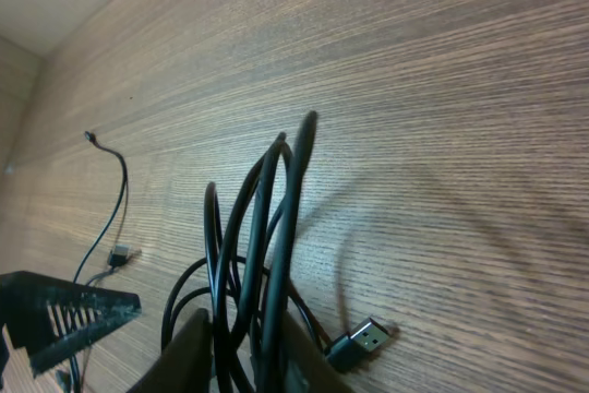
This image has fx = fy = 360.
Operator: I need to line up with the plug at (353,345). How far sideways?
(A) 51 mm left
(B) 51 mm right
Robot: (B) 51 mm right
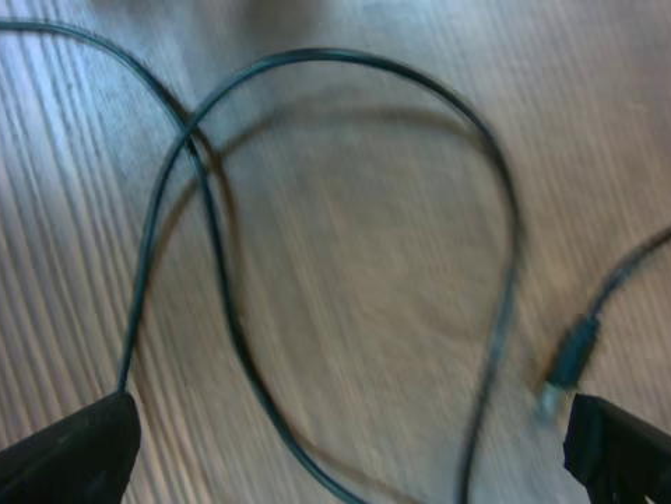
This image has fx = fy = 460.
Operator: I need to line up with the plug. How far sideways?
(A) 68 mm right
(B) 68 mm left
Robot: (A) 68 mm right
